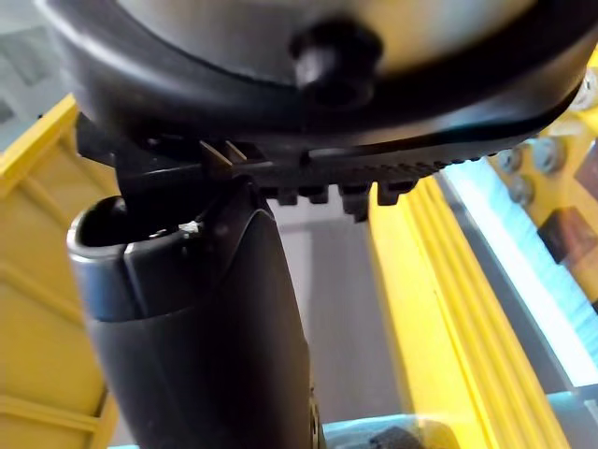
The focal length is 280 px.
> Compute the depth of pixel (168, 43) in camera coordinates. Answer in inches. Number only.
2
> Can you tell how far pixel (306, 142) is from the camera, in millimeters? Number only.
61
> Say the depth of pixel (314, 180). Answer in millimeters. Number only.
87
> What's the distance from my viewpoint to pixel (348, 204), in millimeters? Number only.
109
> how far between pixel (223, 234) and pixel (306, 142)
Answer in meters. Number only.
0.03
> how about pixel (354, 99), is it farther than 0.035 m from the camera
Yes.
